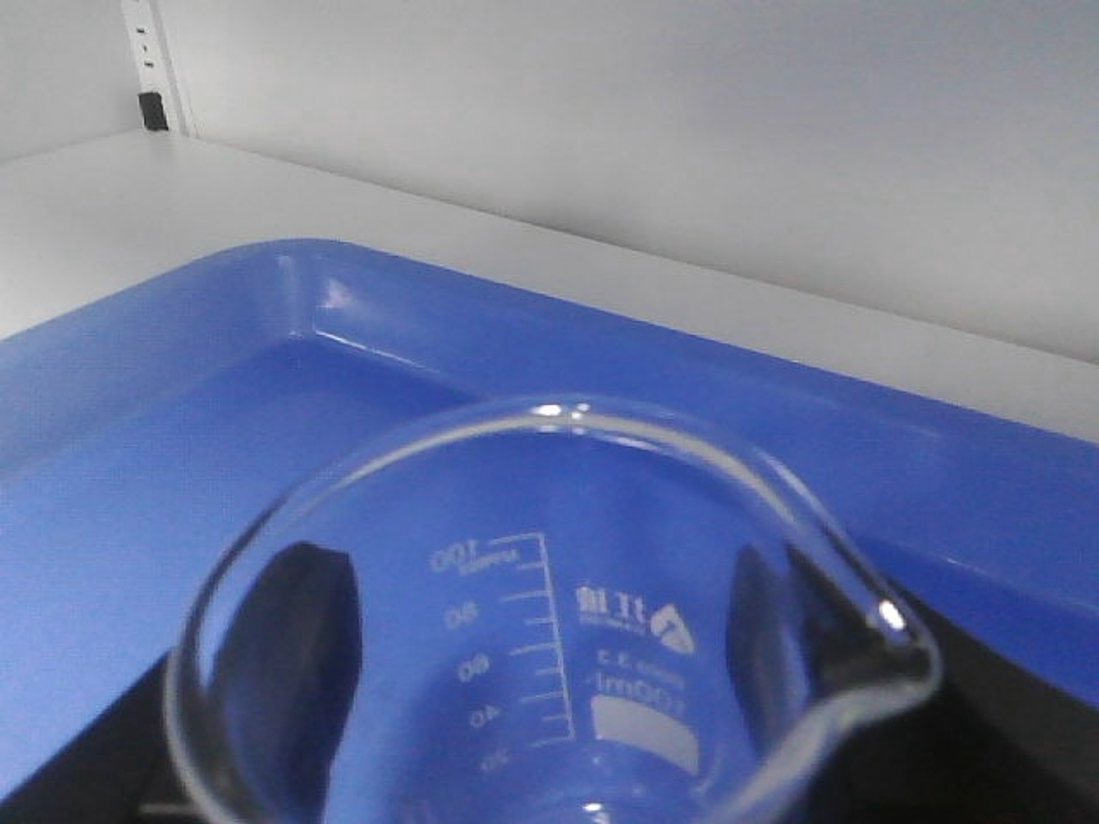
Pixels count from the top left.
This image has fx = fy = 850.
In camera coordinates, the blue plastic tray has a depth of 26.1 cm.
